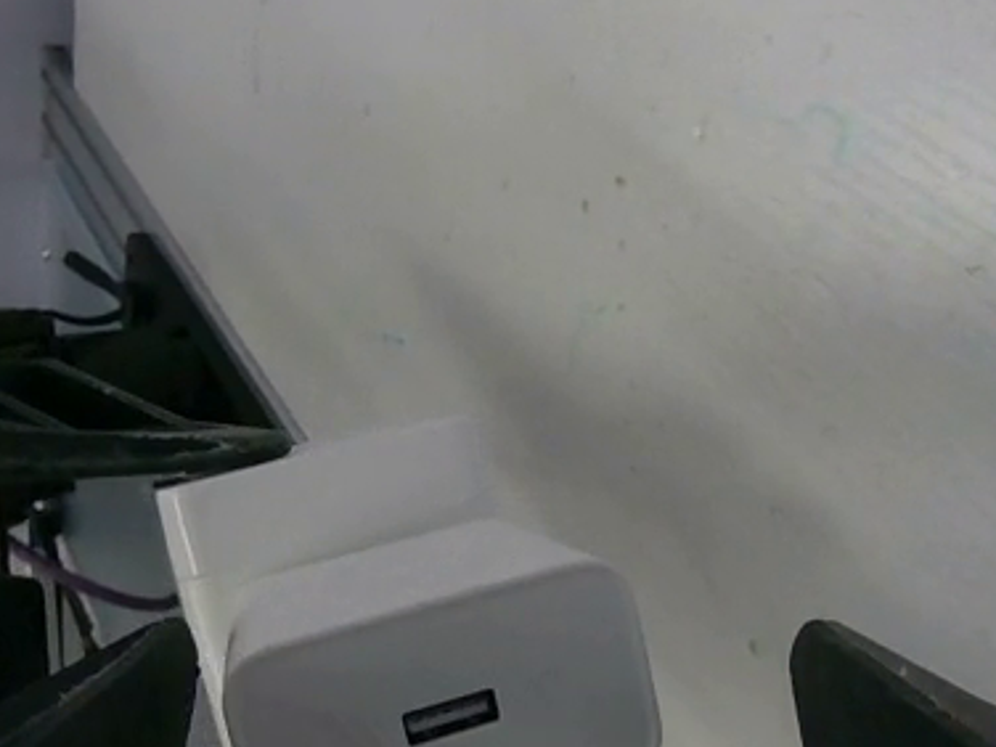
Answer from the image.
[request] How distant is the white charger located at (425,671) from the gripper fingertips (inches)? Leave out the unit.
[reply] 0.9
